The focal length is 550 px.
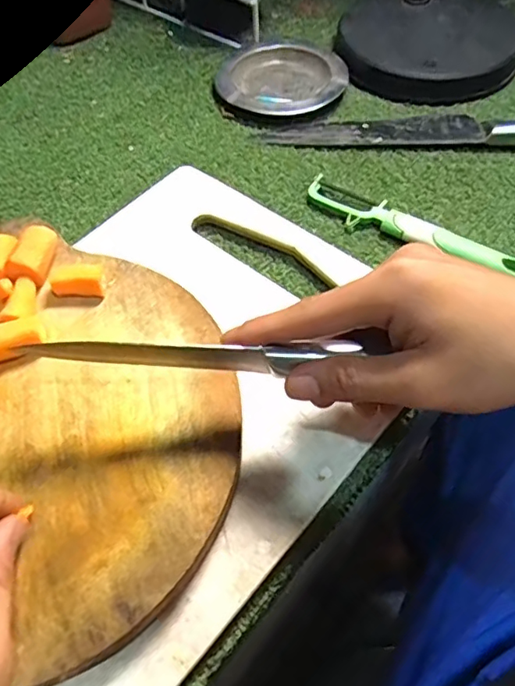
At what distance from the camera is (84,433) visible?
0.28 m

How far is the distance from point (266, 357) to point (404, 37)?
410mm

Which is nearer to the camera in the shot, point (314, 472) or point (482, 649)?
point (314, 472)

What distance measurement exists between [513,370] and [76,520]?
0.20 meters

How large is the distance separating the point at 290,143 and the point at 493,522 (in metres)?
0.39

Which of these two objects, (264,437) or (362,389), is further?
(264,437)

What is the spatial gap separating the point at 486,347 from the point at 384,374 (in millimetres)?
40

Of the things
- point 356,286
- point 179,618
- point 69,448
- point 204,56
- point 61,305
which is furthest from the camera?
point 204,56

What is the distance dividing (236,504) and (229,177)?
0.860ft

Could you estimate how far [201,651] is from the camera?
23.5cm

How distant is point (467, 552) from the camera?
50.6 centimetres

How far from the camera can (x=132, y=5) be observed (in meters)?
0.59

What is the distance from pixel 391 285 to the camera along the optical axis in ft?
0.70

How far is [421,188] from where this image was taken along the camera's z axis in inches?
16.38

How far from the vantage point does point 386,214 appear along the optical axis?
0.38m

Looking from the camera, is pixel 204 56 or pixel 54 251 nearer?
pixel 54 251

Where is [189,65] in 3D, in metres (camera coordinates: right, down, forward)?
(-0.066, -0.267, 0.528)

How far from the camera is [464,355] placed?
8.18 inches

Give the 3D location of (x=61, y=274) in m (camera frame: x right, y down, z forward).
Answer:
(-0.114, -0.040, 0.318)

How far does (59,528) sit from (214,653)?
0.09m

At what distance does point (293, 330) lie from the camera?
0.23 m

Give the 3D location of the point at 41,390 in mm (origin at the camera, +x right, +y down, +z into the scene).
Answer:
(-114, 25, 290)

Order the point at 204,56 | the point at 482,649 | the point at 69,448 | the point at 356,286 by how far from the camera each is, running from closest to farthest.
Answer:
1. the point at 356,286
2. the point at 69,448
3. the point at 482,649
4. the point at 204,56
